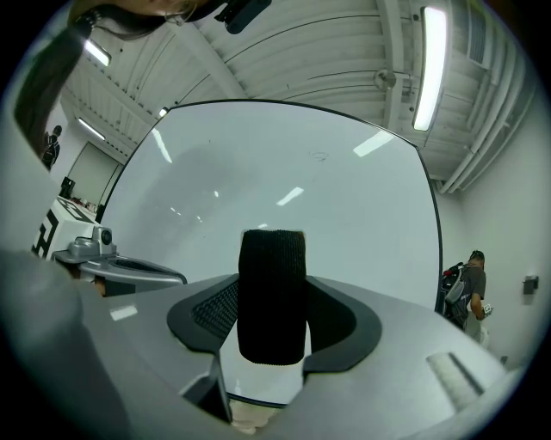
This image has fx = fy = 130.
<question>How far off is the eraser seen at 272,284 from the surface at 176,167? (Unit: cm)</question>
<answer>The distance is about 39.5 cm.</answer>
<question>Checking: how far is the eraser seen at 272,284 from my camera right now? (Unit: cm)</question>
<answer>Depth: 8.5 cm.</answer>
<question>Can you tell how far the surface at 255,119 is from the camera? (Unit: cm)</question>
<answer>I'd say 34.0 cm.</answer>
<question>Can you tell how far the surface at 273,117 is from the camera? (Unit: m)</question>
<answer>0.342 m from the camera.</answer>
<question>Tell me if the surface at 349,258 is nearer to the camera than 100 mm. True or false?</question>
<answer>False</answer>
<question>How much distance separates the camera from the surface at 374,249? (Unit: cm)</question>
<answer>Maybe 23.4 cm.</answer>
